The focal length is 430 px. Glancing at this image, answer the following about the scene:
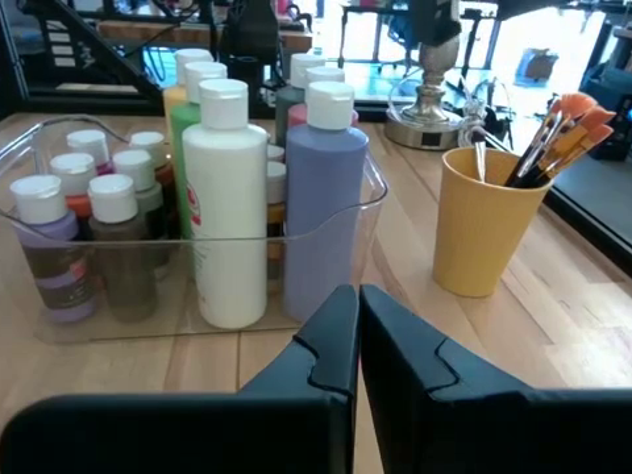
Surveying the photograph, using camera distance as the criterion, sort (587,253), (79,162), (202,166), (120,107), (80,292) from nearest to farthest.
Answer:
(202,166), (80,292), (79,162), (587,253), (120,107)

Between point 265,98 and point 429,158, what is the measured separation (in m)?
0.29

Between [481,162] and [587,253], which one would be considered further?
[587,253]

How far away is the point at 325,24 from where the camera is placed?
4372 mm

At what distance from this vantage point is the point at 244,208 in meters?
0.25

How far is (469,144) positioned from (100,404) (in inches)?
25.29

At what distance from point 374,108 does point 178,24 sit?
1.27 m

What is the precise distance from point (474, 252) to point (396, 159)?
30.6 centimetres

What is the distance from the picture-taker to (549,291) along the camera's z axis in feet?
1.20

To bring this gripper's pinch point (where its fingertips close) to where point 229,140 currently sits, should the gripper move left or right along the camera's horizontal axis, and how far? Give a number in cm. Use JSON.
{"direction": "left", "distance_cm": 6.0}

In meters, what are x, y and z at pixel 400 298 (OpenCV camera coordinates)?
(0.070, 0.050, 0.348)

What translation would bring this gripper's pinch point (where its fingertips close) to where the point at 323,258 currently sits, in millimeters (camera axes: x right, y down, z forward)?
(-9, -4, 163)

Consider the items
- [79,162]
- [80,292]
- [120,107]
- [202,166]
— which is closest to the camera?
[202,166]

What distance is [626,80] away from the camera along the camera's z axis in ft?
10.08

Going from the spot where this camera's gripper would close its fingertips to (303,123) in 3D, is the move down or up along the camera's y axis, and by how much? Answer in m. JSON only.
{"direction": "up", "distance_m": 0.091}

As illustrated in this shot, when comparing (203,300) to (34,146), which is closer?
(203,300)

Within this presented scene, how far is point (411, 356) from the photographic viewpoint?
69 mm

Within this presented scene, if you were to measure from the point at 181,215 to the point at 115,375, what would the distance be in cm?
11.8

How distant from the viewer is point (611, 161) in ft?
10.20

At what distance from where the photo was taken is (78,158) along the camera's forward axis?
0.29 m

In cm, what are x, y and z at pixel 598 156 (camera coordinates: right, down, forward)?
(214.4, -61.5, 314.4)

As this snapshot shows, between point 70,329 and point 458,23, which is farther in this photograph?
point 458,23

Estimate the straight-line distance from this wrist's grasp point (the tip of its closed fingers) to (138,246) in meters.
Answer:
0.18

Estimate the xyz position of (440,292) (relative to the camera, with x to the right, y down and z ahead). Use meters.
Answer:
(0.105, 0.047, 0.356)

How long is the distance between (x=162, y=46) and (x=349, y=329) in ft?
6.27

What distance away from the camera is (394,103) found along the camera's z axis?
0.72 meters

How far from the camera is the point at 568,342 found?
1.030ft
